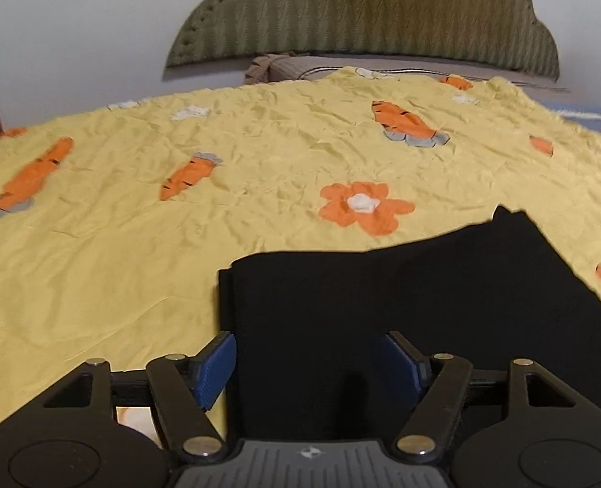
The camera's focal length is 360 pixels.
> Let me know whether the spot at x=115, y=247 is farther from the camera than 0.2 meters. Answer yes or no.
yes
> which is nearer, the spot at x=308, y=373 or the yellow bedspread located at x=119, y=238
It looks like the spot at x=308, y=373 is nearer.
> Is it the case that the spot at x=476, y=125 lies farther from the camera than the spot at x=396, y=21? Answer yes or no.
no
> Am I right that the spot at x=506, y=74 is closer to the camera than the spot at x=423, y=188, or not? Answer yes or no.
no
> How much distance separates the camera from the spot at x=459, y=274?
It's about 0.249 meters away.
